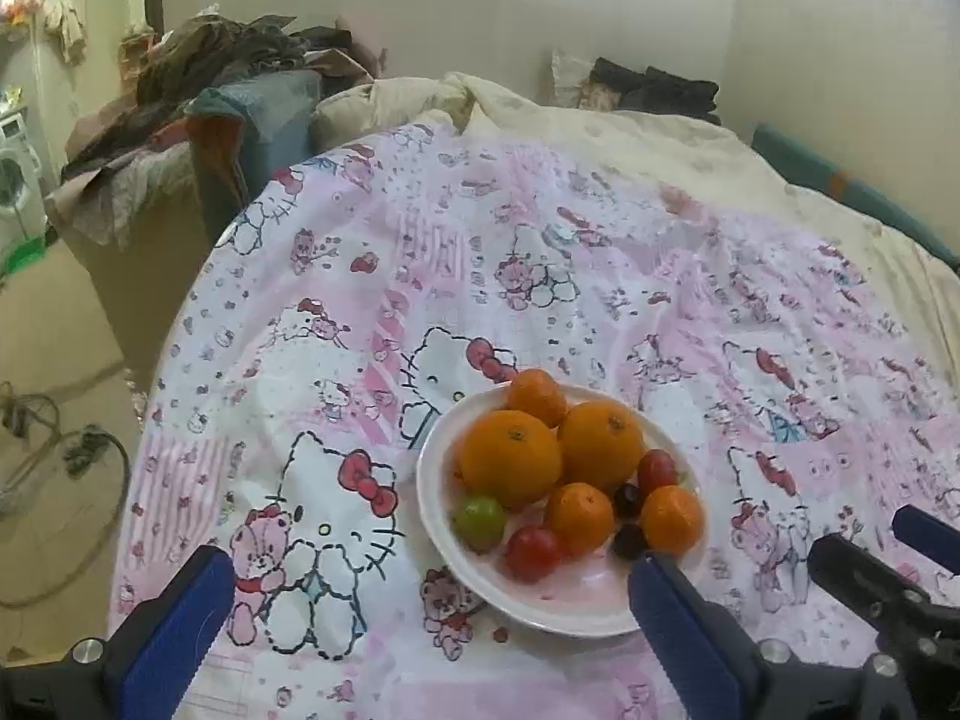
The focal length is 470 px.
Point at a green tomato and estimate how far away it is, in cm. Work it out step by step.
Pixel: (478, 521)
Edges: (458, 500), (499, 542)
Apparent size = sqrt((499 - 458)^2 + (542 - 500)^2) = 59 px
Physical size ≈ 3.4 cm
Distance = focal length * physical size / apparent size = 470 * 3.4 / 59 = 27.1 cm
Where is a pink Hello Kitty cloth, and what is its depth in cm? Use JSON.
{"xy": [351, 703], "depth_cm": 19.1}
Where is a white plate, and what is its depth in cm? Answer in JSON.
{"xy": [547, 605], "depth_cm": 24.0}
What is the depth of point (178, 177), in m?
0.544
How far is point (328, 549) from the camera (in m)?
0.239
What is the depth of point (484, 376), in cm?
36.9
